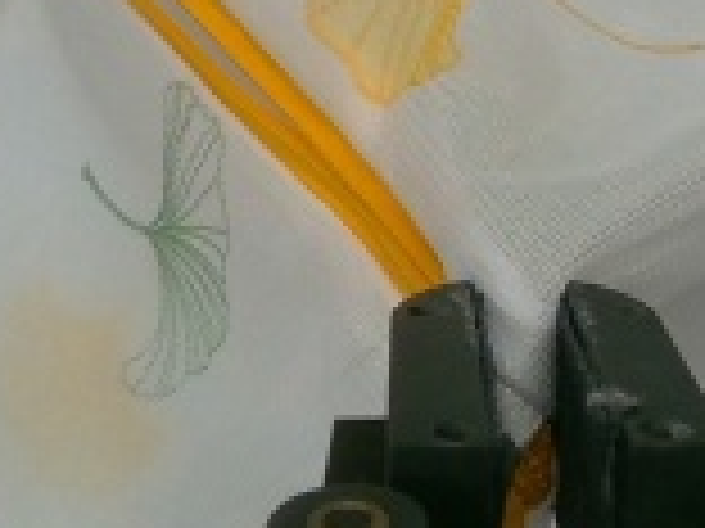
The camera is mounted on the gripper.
straight-line distance point (11, 440) to the zipper near (183, 20): 3 inches
